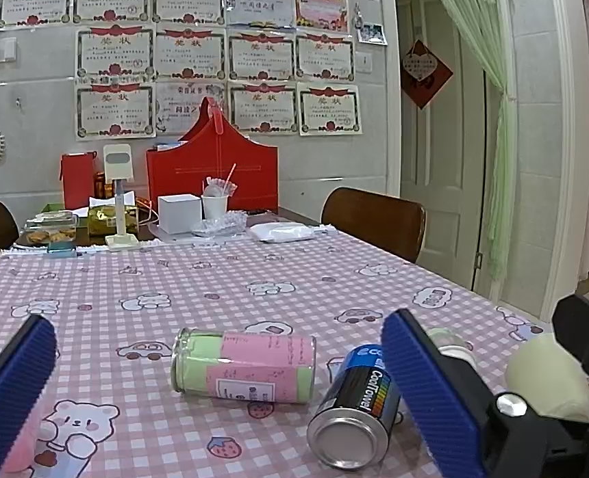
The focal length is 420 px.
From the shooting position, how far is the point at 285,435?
1.153 feet

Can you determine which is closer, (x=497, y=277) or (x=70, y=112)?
(x=70, y=112)

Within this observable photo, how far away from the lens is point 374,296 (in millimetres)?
674

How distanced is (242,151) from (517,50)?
181.2cm

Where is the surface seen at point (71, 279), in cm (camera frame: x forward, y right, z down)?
(68.5, -39.6, 8.0)

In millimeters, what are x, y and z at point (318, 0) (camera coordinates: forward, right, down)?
(1496, 131, -939)

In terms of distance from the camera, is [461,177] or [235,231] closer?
[235,231]

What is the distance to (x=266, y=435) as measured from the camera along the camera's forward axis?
1.144ft

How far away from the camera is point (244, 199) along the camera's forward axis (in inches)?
52.34

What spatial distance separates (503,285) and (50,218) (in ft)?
7.865

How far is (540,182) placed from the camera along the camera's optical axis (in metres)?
2.065

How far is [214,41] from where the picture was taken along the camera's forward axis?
1369mm

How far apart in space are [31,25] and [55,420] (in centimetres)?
133.8

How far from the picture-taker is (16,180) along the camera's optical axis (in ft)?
3.905

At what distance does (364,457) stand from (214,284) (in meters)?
0.473

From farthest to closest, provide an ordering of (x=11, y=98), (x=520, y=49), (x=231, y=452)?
(x=520, y=49)
(x=11, y=98)
(x=231, y=452)

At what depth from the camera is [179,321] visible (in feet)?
1.860

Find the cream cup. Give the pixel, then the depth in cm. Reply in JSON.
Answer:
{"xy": [549, 379], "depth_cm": 30.6}
